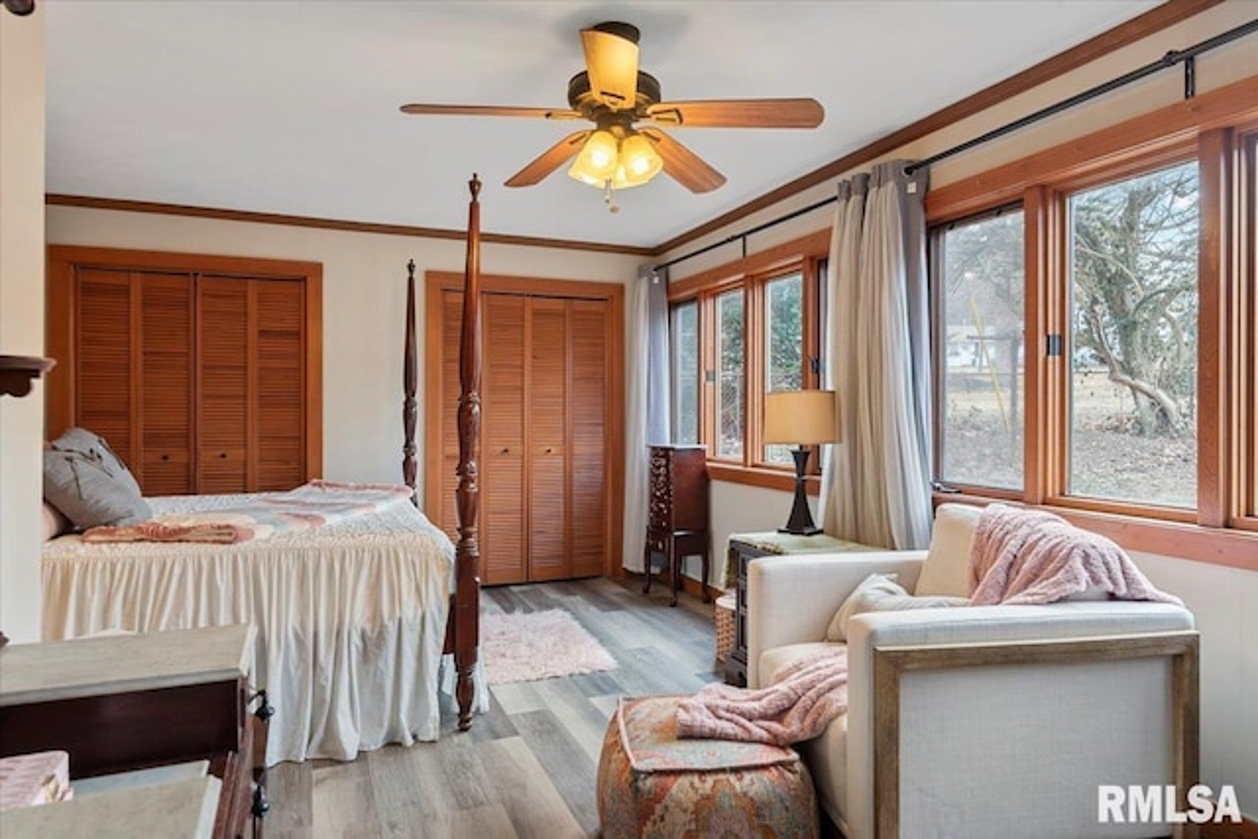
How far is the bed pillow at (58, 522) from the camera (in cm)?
277.8
